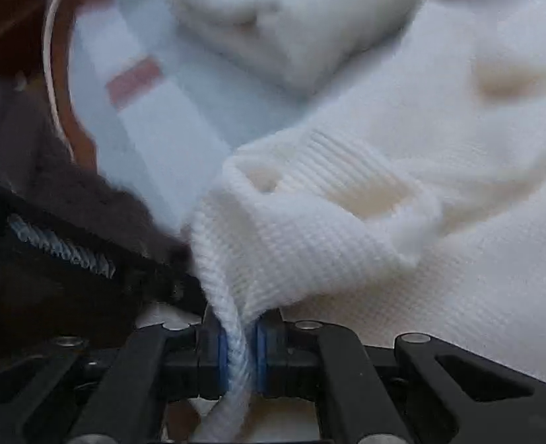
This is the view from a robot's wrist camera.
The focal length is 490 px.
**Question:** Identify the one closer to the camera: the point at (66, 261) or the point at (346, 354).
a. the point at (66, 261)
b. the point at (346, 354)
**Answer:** b

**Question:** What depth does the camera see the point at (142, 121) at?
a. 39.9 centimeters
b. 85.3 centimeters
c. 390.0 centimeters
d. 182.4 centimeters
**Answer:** a

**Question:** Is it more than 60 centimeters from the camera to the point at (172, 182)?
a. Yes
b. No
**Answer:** b

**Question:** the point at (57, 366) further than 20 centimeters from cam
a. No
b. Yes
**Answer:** a

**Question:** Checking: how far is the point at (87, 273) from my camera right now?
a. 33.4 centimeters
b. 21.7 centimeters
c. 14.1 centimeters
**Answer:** c

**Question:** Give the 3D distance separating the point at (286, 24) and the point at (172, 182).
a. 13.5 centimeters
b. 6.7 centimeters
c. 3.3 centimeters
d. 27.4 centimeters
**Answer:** a

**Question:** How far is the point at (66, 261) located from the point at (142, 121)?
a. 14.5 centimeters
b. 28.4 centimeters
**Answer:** b

